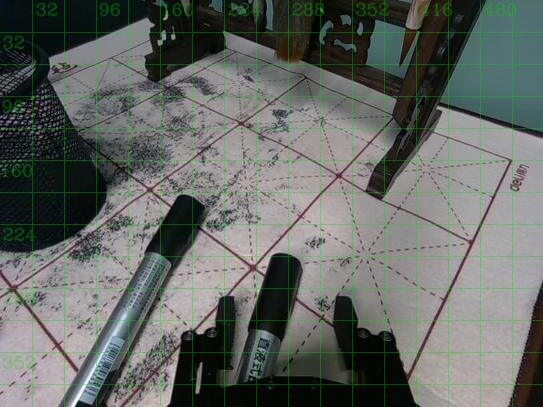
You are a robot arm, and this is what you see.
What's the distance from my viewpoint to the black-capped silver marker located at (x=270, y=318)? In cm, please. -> ~16.5 cm.
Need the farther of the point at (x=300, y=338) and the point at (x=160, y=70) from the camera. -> The point at (x=160, y=70).
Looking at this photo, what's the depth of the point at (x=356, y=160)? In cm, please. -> ~26.2 cm.
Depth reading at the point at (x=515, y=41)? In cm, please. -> ~26.2 cm.
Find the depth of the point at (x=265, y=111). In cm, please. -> ~30.3 cm.
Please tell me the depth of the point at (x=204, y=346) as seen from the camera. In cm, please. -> ~13.3 cm.
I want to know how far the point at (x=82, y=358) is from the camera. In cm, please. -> ~16.8 cm.
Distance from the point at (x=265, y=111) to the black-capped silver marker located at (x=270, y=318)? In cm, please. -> ~19.7 cm.
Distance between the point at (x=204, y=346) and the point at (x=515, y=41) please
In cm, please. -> ~31.5 cm.
